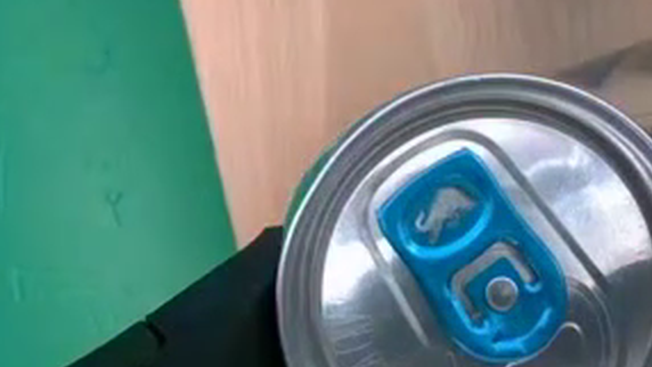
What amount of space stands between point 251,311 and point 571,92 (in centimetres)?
4.4

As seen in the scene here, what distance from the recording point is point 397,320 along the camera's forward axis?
0.085 metres

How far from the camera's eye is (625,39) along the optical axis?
0.743 ft

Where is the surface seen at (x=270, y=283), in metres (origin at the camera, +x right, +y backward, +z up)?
(-0.006, -0.088, -0.012)

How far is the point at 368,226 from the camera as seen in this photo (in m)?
0.086

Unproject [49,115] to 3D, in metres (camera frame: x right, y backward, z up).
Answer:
(-0.093, -0.262, 0.024)

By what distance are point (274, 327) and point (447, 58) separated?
154 mm

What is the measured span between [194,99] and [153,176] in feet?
0.099

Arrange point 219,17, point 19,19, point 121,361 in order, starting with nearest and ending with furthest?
point 121,361
point 219,17
point 19,19

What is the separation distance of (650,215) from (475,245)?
22 mm

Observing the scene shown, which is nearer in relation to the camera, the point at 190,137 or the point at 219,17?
the point at 219,17

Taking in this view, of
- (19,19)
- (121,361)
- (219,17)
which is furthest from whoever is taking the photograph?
(19,19)

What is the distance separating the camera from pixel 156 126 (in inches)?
10.37

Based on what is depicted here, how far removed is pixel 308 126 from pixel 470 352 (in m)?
0.141

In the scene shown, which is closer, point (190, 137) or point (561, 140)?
point (561, 140)

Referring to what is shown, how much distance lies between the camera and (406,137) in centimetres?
8.6

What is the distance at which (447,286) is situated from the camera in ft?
0.276

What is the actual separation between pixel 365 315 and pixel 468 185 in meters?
0.019

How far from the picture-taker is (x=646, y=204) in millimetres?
85

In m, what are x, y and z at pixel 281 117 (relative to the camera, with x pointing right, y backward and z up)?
(-0.012, -0.219, 0.020)

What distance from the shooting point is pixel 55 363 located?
262mm

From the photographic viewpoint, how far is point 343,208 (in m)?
0.086

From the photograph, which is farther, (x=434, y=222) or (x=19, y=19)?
(x=19, y=19)
